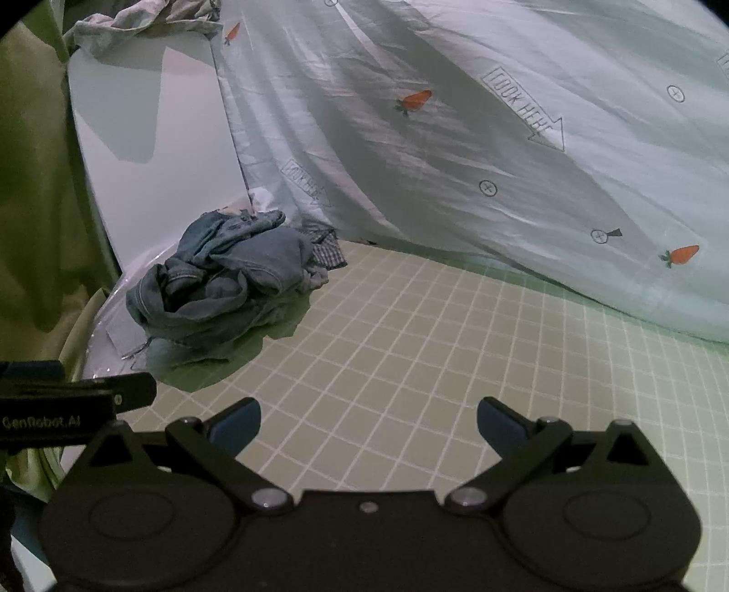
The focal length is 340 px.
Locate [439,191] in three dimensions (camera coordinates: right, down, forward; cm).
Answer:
(11.3, -20.9, 53.9)

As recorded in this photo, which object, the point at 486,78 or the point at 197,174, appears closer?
the point at 486,78

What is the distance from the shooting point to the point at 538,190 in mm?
436

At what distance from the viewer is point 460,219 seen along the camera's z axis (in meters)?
0.55

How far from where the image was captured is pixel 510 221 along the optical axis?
498 millimetres

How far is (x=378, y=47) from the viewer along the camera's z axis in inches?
16.78

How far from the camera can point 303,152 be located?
2.120 feet

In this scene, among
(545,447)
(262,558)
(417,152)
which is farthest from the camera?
(417,152)

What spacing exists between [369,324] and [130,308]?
1.114ft

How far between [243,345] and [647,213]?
61.1cm

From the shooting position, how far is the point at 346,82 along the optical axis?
49.7 centimetres

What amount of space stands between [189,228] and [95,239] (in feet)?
0.75

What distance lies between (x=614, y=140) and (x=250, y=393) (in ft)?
1.90

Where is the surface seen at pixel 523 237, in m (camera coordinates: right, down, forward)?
(0.243, -0.127, 0.502)

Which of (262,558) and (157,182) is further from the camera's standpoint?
(157,182)

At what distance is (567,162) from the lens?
14.93 inches

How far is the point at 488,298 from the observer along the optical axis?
53.4 cm

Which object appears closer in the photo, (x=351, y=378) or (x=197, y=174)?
(x=351, y=378)

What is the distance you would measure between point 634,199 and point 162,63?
0.93 meters

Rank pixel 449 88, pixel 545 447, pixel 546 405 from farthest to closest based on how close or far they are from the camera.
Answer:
pixel 449 88, pixel 546 405, pixel 545 447

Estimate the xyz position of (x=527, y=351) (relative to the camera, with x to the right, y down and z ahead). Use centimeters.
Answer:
(21.0, 4.8, 42.7)

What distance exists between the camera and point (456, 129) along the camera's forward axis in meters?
0.45

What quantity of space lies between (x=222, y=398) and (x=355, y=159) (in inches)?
18.73
